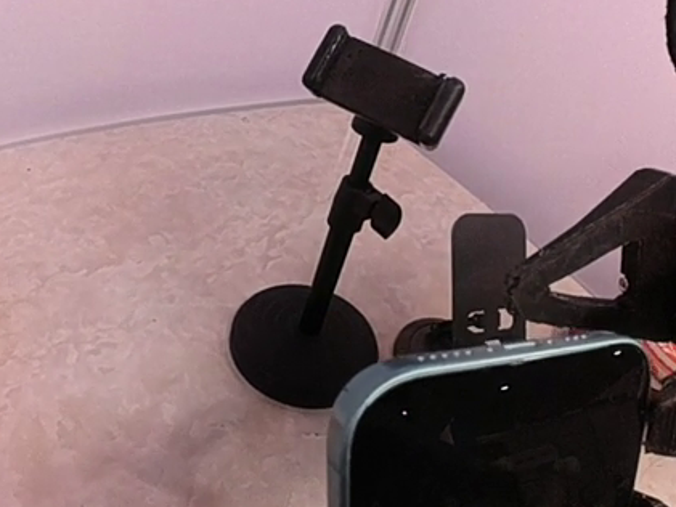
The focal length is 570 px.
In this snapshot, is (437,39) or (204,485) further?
(437,39)

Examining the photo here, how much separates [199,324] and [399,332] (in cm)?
16.3

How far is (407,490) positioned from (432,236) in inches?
20.66

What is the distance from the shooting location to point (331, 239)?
0.36 m

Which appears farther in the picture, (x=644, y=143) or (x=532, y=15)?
(x=532, y=15)

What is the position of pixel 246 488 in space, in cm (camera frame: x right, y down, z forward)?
(-5.8, 14.2, 32.3)

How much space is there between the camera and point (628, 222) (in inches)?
6.88

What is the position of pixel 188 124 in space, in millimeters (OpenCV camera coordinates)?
(-177, -154, 647)

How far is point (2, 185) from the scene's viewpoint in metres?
0.48

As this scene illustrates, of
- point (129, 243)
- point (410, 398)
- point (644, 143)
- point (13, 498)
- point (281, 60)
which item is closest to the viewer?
point (410, 398)

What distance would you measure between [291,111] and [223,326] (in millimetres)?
404

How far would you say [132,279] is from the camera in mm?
434

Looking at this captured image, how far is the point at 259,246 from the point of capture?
19.98 inches

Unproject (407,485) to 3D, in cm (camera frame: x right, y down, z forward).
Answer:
(1.0, 3.6, 8.2)

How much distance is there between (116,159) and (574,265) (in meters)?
0.50

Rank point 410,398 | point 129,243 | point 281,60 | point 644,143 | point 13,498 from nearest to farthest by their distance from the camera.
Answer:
point 410,398 → point 13,498 → point 129,243 → point 644,143 → point 281,60

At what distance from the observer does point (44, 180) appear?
0.50 meters

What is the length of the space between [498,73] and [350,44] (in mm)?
502

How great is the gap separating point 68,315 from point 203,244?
0.14 metres

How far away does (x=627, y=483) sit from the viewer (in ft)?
0.33

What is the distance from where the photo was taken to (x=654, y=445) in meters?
0.10

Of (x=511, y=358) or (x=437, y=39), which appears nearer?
(x=511, y=358)

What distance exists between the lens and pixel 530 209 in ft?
2.38
